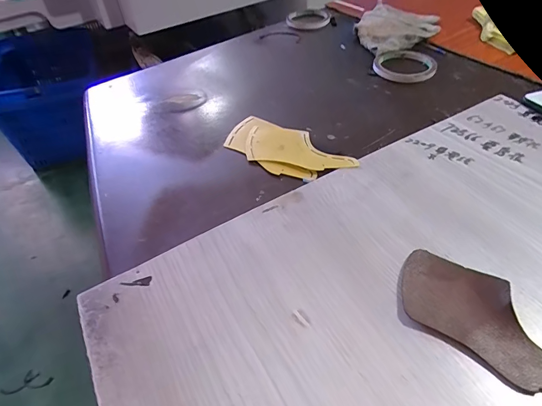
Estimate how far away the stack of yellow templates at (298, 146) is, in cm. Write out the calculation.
Edges: (232, 129), (358, 166)
Physical span ≈ 15.9 cm
Span in pixels = √((358 − 232)² + (166 − 129)²) = 131 px
Focal length ≈ 360 px
Distance = focal length × physical span / span in pixels = 360 × 15.9 / 131 = 43.7 cm
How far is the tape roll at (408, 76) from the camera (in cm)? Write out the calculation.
Edges: (372, 66), (437, 66)
Physical span ≈ 10.3 cm
Span in pixels = 437 − 372 = 65 px
Distance = focal length × physical span / span in pixels = 360 × 10.3 / 65 = 57.0 cm
